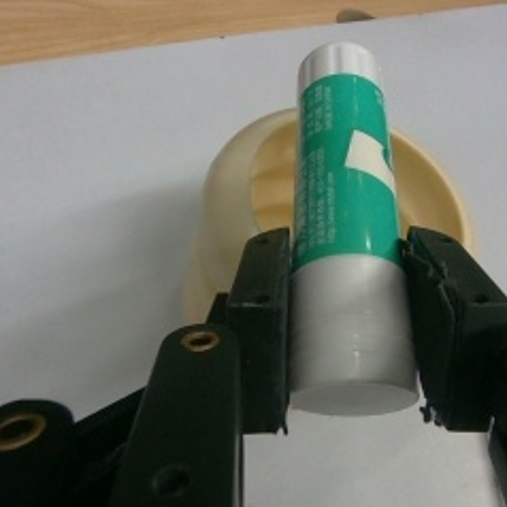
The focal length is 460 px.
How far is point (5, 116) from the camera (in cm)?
23.9
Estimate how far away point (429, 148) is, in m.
0.331
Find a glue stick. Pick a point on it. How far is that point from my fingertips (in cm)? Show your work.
Where the fingertips would meet: pixel (343, 282), depth ≈ 11.4 cm
Glue stick: pixel (350, 331), depth ≈ 8.5 cm
Ahead = object depth - fingertip depth = 8.5 - 11.4 = -2.9 cm
Right of the fingertips ≈ -0.1 cm
Down from the fingertips ≈ 0.7 cm
Distance = sqrt(ahead^2 + right^2 + down^2) = sqrt((-2.9)^2 + (-0.1)^2 + 0.7^2) = 3.0 cm
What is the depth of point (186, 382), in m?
0.062
